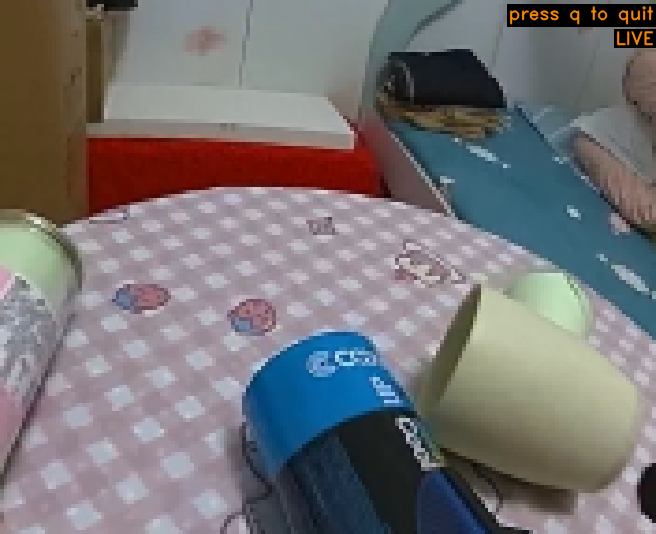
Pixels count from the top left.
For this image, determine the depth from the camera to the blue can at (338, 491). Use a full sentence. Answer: Measured from the camera, the blue can at (338, 491) is 0.181 m away.
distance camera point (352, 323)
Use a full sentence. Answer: Seen from the camera, point (352, 323) lies at a depth of 0.343 m.
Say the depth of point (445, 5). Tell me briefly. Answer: The z-distance from the camera to point (445, 5) is 1.576 m.
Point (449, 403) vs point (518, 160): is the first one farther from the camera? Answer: no
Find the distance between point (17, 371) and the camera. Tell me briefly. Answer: From the lens, point (17, 371) is about 0.197 m away.
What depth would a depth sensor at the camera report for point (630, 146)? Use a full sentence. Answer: The estimated depth of point (630, 146) from the camera is 1.421 m.
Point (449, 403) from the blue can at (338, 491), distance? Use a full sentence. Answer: The actual distance between point (449, 403) and the blue can at (338, 491) is close to 0.076 m.
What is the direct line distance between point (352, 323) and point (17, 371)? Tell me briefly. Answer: The distance separating point (352, 323) and point (17, 371) is roughly 0.200 m.
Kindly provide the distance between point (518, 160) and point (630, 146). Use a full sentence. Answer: A straight line from point (518, 160) to point (630, 146) would be 0.354 m long.
